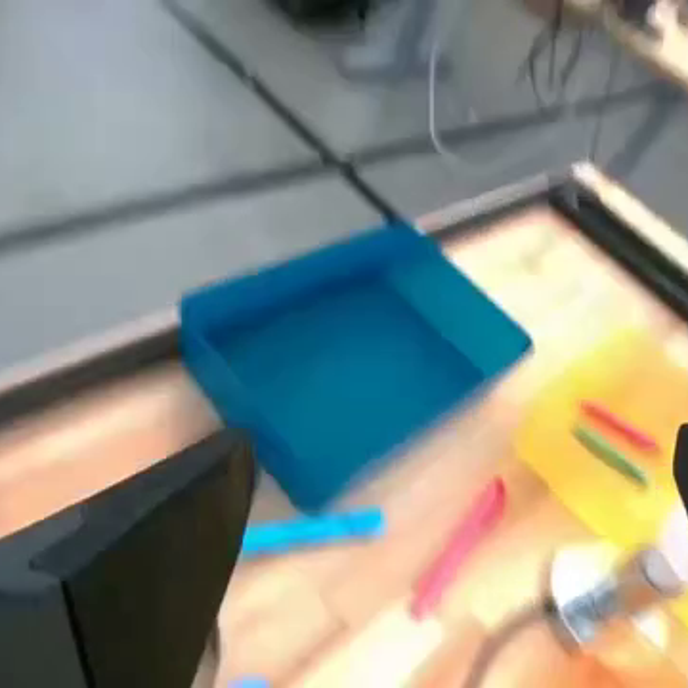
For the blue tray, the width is 18.0 cm.
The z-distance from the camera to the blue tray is 56.7 cm.
